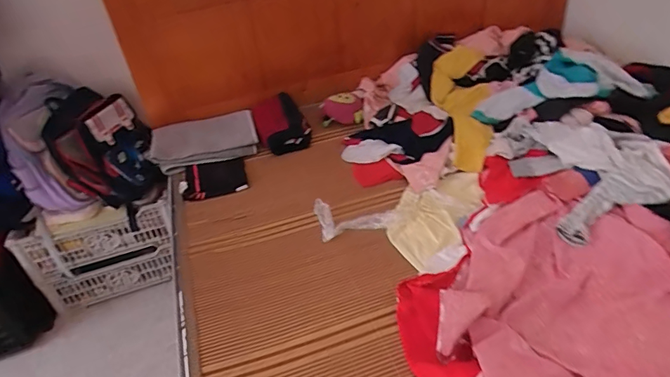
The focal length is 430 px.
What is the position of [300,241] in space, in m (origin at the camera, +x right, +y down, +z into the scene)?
(-0.091, 0.139, 1.136)

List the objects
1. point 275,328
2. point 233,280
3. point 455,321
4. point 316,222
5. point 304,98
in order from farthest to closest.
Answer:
point 304,98 > point 316,222 > point 233,280 > point 275,328 > point 455,321

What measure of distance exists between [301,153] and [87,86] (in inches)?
33.87

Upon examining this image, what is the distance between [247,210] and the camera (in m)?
1.267

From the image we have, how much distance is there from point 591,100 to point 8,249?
196.5 cm

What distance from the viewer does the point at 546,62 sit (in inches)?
58.80

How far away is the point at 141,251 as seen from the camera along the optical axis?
1613mm

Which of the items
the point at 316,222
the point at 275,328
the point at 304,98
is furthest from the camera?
the point at 304,98

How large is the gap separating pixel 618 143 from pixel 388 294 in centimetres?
73.3

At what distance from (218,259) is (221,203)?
23.0 centimetres

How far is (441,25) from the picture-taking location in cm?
175.1

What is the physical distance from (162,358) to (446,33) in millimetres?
1615

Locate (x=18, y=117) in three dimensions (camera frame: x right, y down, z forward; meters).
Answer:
(-1.048, -0.236, 1.432)

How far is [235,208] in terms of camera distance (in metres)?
1.276

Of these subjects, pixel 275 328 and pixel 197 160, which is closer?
pixel 275 328

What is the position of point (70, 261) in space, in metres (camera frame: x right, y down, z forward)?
(-0.958, 0.266, 1.570)

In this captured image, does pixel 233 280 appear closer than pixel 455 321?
No

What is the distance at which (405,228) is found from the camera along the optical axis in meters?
1.109

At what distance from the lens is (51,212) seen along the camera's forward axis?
4.923 feet

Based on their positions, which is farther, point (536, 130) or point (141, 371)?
point (141, 371)

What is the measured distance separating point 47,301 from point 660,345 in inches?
74.63

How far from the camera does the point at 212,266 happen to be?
1.110 metres

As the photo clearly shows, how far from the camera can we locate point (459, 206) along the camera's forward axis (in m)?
1.152
